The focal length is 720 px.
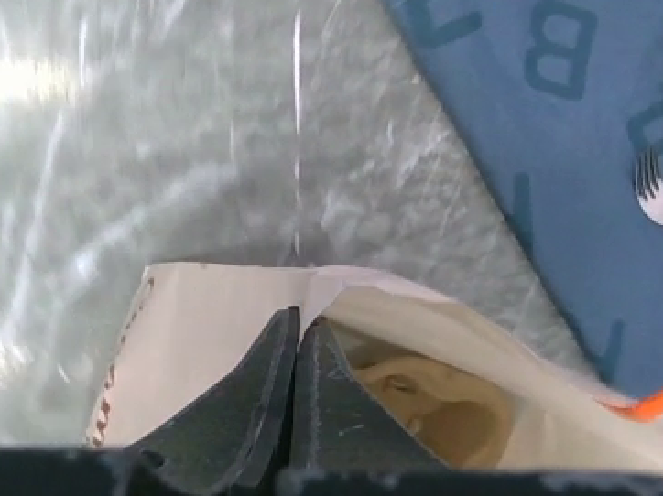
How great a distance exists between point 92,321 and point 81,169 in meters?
0.079

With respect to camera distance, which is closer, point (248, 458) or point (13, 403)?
point (248, 458)

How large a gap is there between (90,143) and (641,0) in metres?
0.333

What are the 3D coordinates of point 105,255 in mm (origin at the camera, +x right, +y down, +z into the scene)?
(-117, 4, 371)

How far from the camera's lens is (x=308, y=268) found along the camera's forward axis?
406 mm

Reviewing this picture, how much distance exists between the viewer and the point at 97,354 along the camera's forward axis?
377 millimetres

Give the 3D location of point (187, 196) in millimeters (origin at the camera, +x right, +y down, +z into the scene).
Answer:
(-76, -27, 378)

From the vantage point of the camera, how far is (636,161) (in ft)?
1.465

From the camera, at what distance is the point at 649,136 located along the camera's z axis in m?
0.447

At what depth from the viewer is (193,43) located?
36.7cm

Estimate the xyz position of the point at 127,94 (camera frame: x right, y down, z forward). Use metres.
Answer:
(-0.103, -0.078, 0.362)

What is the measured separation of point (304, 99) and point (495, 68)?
0.366 ft

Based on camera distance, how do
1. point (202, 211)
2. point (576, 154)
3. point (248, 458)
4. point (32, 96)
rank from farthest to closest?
point (576, 154) > point (202, 211) > point (32, 96) > point (248, 458)

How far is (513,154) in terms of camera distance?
0.417m

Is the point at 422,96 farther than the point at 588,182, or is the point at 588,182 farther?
the point at 588,182

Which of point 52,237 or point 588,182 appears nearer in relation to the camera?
point 52,237

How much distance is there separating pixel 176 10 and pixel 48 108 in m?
0.081

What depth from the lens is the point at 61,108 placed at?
0.354 m

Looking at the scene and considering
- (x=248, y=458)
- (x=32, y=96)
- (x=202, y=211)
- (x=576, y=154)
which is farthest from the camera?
(x=576, y=154)

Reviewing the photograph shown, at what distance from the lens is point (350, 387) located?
3.96 inches

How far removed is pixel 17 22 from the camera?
0.342 meters

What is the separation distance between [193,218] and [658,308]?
305 mm

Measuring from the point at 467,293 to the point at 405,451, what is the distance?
1.193 feet
